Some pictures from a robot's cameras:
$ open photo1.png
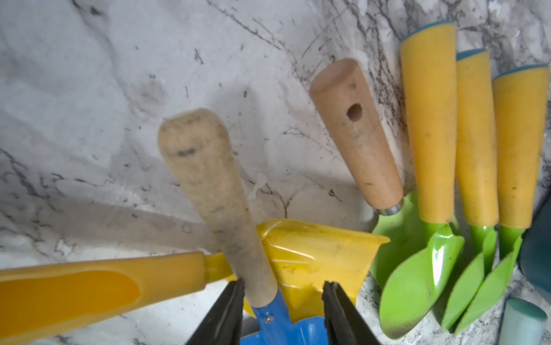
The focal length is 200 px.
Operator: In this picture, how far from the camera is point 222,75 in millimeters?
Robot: 104
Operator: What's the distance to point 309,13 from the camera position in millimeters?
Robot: 109
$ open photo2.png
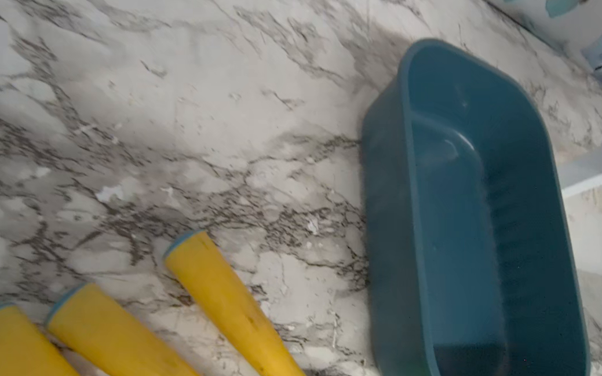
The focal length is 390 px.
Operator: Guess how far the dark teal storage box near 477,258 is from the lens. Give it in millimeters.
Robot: 323
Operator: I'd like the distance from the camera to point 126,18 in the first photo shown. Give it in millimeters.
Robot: 92
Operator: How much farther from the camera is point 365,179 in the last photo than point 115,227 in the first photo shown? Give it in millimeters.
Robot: 191
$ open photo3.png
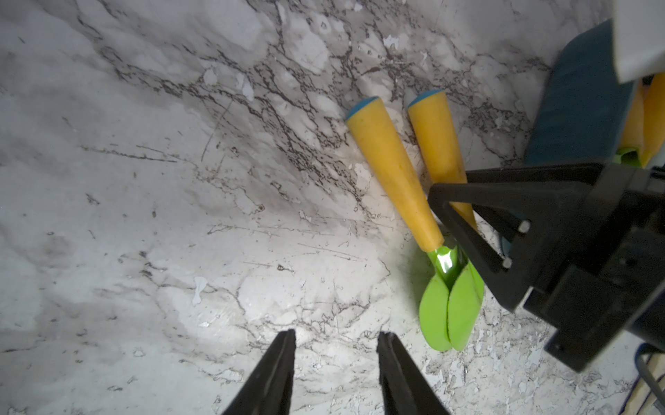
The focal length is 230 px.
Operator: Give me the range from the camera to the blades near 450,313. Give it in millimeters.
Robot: 174
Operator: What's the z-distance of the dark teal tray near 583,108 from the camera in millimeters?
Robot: 182
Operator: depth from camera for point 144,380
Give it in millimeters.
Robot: 133
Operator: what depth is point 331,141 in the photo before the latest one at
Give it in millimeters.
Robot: 297
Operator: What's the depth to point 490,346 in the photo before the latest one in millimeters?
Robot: 295
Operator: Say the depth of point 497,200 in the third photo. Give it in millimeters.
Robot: 123
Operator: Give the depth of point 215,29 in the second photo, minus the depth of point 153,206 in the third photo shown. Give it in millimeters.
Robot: 157
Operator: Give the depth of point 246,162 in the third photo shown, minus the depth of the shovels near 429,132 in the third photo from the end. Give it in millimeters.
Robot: 29
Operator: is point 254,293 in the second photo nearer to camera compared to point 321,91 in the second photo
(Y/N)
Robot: Y.
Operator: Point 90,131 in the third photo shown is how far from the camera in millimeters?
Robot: 114
